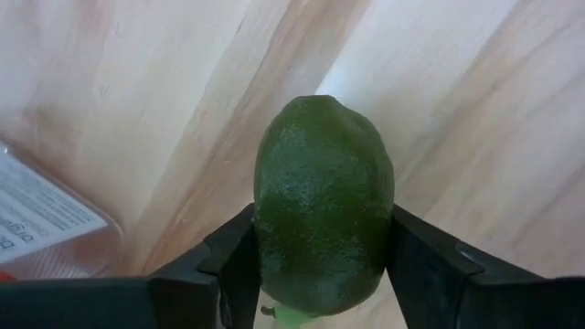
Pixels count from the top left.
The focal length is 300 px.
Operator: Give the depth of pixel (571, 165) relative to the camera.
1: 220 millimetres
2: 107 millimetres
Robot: 2: 107 millimetres
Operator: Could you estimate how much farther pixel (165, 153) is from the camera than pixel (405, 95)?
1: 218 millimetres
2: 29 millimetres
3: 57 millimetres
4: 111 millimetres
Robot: 2: 29 millimetres
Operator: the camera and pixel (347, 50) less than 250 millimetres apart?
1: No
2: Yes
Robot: 2: Yes
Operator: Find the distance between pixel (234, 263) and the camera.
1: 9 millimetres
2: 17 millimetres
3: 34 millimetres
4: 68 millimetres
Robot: 4: 68 millimetres
